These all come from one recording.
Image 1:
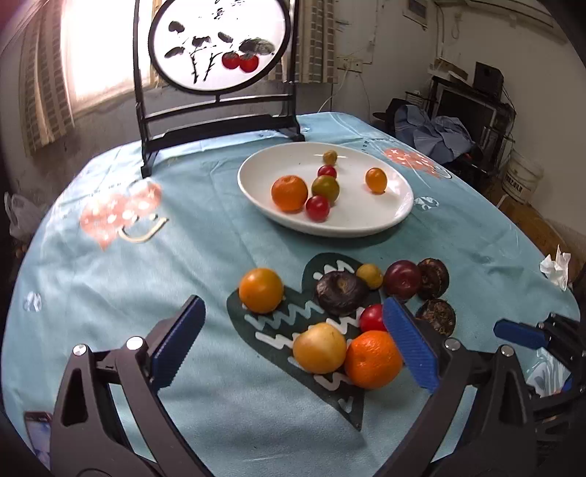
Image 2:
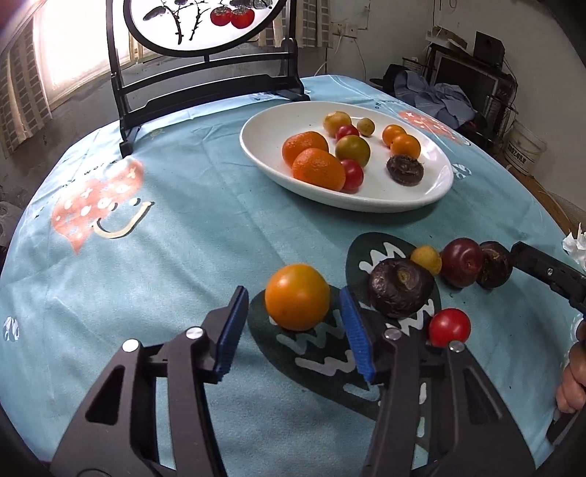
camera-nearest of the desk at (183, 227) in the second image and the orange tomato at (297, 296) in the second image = the orange tomato
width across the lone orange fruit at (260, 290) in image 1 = 0.038 meters
